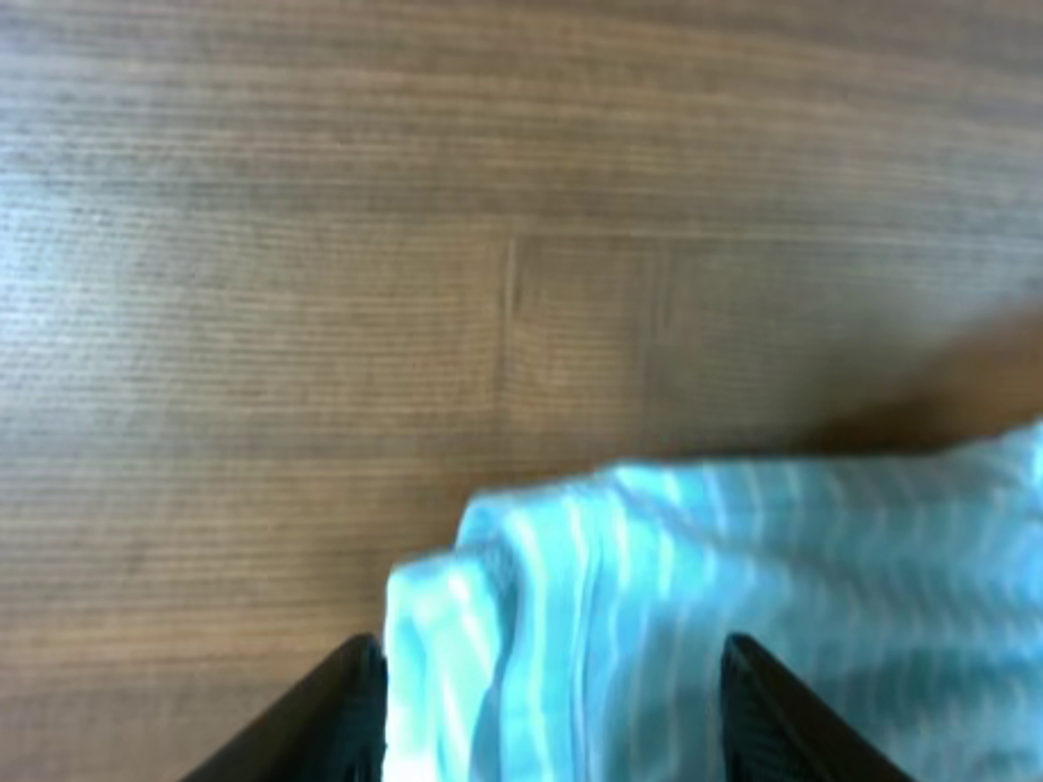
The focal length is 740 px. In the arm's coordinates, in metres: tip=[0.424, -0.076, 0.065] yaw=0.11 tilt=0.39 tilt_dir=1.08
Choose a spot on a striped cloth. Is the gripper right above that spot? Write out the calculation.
Striped cloth: pixel (1007, 590)
Where the gripper would land: (483, 519)
Error right in the image ≈ 0.143 m
Error up in the image ≈ -0.028 m
Image right, in the arm's axes = (cos(yaw), sin(yaw)) = (cos(0.11), sin(0.11)) = (0.994, 0.110)
Image up, in the arm's axes = (-sin(yaw), cos(yaw)) = (-0.110, 0.994)
Move = error right × image right + error up × image up = 0.143 × (0.994, 0.110) + (-0.028) × (-0.110, 0.994) = (0.145, -0.012) m
Target = tip + move = (0.424, -0.076) + (0.145, -0.012) = (0.569, -0.088) m
Distance to move = √(0.145² + (-0.012)²) = 0.145 m
Lined up (within 0.02 m)? 0.145 ≥ 0.02, so no
